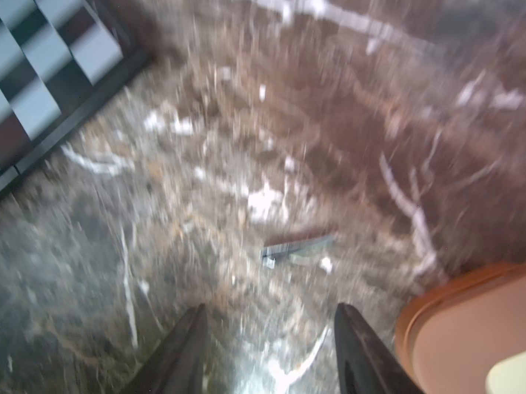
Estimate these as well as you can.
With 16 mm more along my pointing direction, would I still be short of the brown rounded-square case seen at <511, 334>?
yes
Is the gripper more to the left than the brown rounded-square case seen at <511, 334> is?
yes
